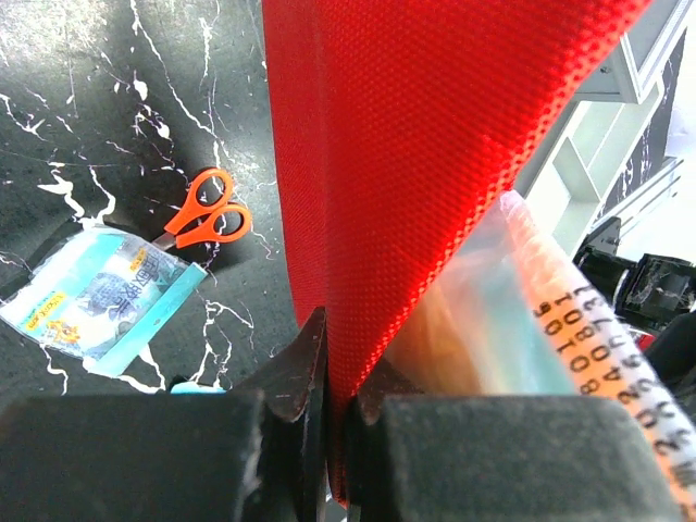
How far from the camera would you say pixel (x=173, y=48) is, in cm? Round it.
21 cm.

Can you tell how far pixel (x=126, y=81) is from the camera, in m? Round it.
0.20 m.

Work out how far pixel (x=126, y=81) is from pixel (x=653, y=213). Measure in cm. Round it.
77 cm.

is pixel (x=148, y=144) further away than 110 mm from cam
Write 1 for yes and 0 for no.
1

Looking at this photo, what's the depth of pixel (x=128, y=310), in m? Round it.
0.23 m.

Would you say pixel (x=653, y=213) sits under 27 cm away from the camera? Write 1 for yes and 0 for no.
0

